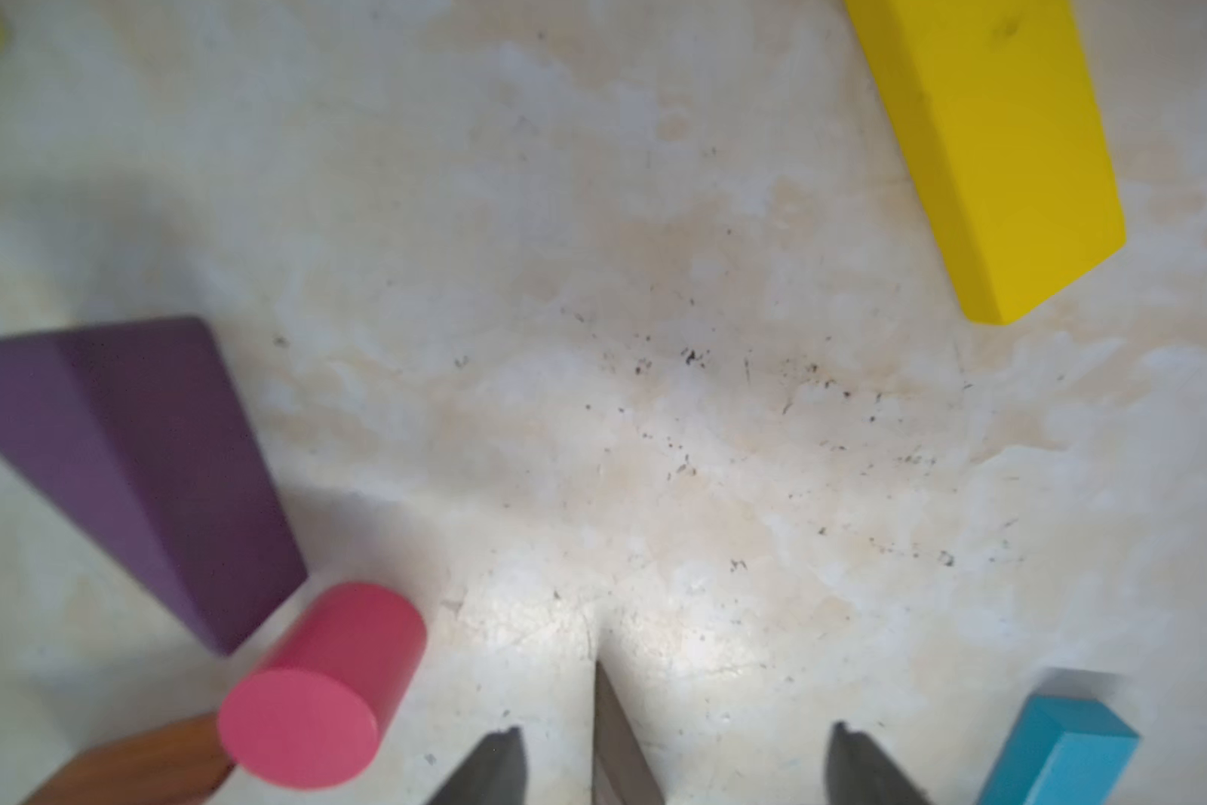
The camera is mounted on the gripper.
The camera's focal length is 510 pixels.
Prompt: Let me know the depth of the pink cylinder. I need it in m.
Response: 0.10

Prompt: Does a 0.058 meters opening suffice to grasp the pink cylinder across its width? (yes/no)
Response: yes

